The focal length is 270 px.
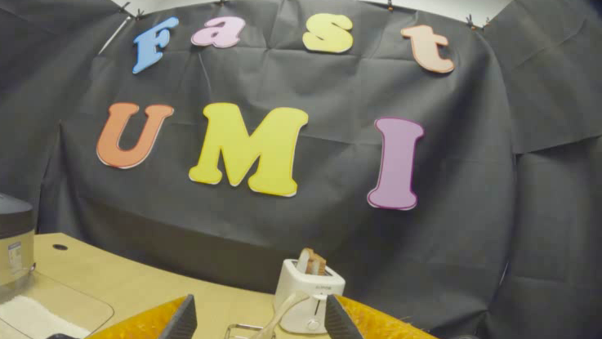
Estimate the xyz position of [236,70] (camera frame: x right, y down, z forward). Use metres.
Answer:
(-0.215, -0.411, 0.894)

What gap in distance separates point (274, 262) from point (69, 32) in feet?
4.809

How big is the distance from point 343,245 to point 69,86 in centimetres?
133.7

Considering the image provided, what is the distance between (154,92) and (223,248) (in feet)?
2.397

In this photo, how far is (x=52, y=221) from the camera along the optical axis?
2.447 feet

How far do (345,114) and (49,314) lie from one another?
0.937 meters

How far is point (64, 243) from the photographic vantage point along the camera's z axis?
0.654 metres

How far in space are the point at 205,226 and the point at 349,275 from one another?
1.495 ft

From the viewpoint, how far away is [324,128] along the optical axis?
2.650 ft

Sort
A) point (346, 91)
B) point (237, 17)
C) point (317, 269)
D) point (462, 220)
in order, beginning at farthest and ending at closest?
point (237, 17) > point (346, 91) > point (462, 220) > point (317, 269)

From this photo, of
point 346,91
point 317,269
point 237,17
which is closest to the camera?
point 317,269

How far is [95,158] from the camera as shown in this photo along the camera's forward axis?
2.717 ft

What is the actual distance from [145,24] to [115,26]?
18.4 centimetres

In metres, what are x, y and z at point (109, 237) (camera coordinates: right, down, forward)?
(-0.675, 0.256, 0.746)

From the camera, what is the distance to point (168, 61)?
0.950m

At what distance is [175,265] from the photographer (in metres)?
0.724

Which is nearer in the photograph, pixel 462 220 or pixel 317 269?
pixel 317 269

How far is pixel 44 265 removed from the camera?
0.408m

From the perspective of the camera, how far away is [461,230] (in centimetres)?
68.4

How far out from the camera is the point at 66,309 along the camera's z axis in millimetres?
284

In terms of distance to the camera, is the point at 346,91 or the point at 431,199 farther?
the point at 346,91

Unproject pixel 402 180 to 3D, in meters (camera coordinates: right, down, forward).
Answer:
(0.292, 0.029, 0.736)

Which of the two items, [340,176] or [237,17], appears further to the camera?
[237,17]
